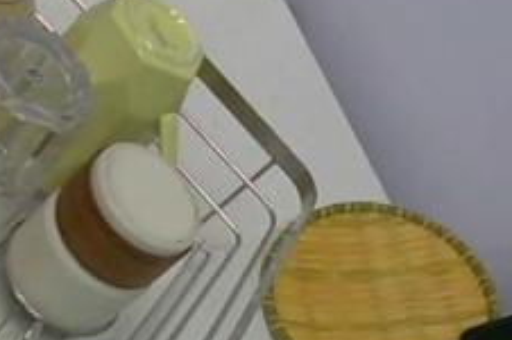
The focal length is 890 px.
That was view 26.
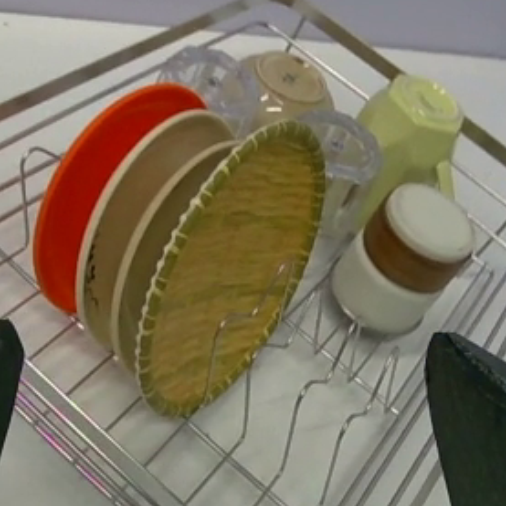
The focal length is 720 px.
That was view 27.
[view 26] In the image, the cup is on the left.
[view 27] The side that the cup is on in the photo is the right.
